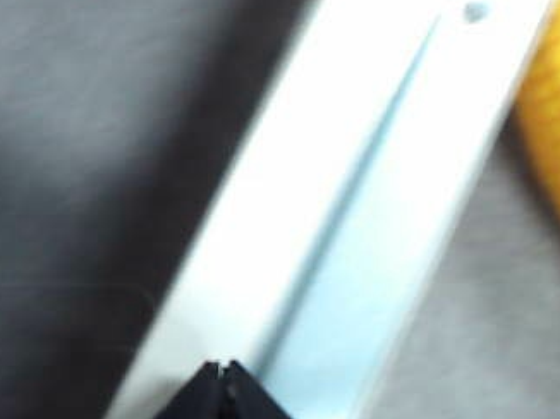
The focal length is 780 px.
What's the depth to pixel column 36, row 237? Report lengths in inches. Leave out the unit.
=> 6.8
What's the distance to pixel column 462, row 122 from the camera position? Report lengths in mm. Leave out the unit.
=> 151
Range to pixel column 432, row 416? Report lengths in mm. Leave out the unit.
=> 189
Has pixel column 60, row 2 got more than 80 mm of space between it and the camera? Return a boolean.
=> True
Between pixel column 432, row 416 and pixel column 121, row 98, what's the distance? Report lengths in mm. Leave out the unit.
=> 105
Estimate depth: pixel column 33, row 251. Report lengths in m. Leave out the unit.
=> 0.171
